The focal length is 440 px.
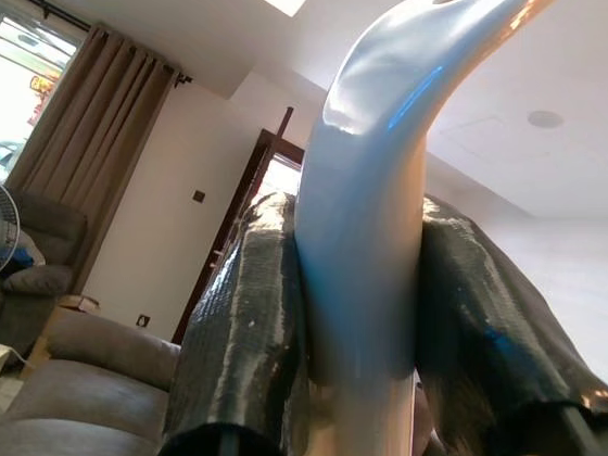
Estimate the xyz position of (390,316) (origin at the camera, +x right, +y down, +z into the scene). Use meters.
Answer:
(0.014, 0.014, 0.071)

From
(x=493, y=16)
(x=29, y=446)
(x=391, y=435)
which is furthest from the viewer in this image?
(x=29, y=446)

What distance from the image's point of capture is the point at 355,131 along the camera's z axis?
6.4 cm

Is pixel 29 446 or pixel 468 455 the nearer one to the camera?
pixel 468 455

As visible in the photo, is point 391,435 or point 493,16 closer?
point 493,16

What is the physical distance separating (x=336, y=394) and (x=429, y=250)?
0.100 feet

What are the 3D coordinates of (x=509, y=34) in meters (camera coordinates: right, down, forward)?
(0.031, -0.029, 0.064)

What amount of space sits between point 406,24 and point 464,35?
1.1 cm

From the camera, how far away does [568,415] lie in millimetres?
61

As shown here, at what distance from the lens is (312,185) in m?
0.07

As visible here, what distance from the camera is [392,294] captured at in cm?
6.9

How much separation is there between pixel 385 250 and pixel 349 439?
39 mm

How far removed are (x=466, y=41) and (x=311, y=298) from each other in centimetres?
4.5

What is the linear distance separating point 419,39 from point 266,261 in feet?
0.14

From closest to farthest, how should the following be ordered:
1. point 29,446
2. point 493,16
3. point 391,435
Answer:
point 493,16, point 391,435, point 29,446

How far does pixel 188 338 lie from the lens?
0.06 m

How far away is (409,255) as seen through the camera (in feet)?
0.22

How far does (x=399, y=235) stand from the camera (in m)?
0.07

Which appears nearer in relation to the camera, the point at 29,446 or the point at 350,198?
the point at 350,198

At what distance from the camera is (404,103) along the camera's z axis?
2.44 inches

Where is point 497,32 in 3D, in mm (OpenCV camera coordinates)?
(28, -29, 62)

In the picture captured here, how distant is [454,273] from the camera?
0.210 ft
